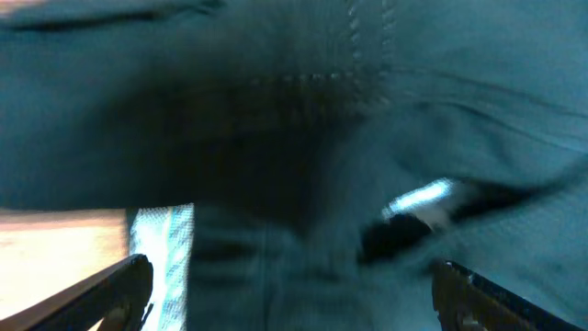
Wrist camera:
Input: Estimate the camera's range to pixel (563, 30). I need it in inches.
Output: Roughly 6.4in.
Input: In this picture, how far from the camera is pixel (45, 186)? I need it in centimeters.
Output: Approximately 17.7cm.
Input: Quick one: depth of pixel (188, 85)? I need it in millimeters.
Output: I'd say 175mm.
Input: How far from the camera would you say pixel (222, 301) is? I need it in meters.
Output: Roughly 0.173m.
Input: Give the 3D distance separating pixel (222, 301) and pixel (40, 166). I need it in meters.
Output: Close to 0.135m.
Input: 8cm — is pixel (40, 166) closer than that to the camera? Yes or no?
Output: no
